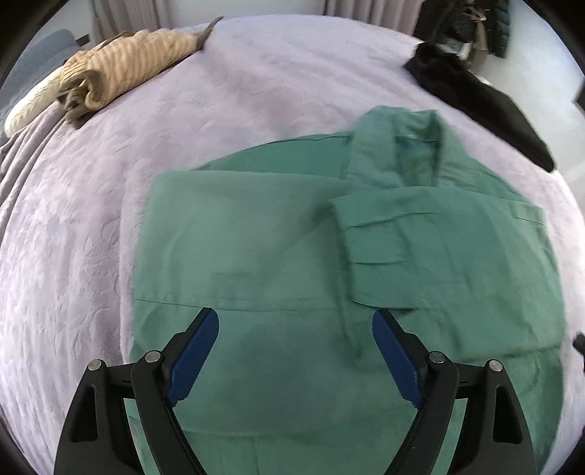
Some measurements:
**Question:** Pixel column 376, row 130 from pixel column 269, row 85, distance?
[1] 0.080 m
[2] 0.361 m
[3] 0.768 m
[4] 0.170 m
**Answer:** [4]

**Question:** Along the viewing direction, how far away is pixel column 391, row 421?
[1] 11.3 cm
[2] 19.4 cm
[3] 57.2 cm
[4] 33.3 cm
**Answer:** [1]

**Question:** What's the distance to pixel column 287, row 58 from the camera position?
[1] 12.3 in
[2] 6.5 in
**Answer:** [1]

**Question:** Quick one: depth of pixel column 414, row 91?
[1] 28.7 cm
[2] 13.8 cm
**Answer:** [1]

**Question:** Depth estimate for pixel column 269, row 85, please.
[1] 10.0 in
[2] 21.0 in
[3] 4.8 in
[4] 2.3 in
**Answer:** [1]

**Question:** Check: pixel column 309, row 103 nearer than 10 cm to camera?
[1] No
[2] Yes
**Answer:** [1]

